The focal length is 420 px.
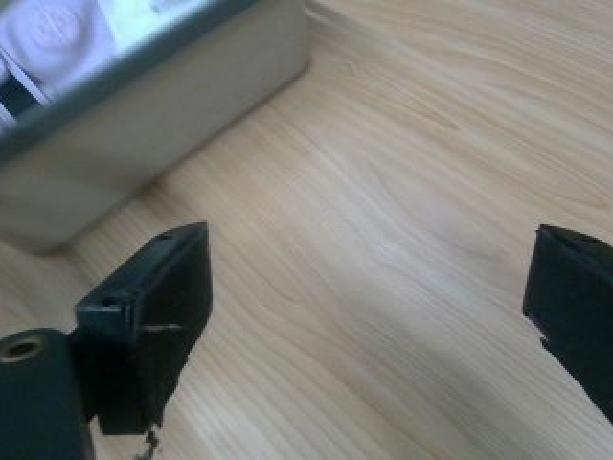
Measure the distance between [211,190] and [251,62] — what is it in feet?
0.290

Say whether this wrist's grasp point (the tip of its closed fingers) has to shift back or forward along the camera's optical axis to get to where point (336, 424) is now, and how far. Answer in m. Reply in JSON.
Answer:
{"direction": "forward", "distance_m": 0.083}

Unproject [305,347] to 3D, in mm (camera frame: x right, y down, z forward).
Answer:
(0, 61, 216)

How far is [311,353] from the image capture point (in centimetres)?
21.4

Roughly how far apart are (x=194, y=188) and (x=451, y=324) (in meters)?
0.182

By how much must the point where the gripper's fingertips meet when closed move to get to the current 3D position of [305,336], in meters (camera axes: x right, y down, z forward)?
(-0.015, 0.049, 0.107)

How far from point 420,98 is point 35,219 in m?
0.253

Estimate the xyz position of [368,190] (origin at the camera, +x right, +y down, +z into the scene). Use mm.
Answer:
(39, -24, 256)

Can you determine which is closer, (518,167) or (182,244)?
(182,244)

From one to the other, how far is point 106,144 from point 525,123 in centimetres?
25.7

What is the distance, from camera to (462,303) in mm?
211

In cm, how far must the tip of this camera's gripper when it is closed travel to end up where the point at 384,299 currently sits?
11.6

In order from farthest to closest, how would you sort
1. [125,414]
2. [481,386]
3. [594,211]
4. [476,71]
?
[476,71]
[594,211]
[481,386]
[125,414]

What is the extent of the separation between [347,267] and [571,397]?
123mm

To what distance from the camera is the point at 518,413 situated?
0.183m

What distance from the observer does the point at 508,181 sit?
0.242 metres

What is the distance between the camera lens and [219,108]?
28.4cm

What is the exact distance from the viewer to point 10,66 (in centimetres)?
25.3

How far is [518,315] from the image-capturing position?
8.01 inches

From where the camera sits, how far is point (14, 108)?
0.243 m

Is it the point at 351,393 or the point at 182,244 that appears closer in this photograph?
the point at 182,244

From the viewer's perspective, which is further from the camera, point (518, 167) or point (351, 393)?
point (518, 167)

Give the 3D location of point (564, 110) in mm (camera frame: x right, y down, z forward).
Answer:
(167, -78, 260)

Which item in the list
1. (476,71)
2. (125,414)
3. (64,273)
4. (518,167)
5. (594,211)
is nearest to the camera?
(125,414)

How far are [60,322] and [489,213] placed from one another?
25.6 cm

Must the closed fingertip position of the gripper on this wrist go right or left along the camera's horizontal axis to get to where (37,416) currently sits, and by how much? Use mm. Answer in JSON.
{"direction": "left", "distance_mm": 47}

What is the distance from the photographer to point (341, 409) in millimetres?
198
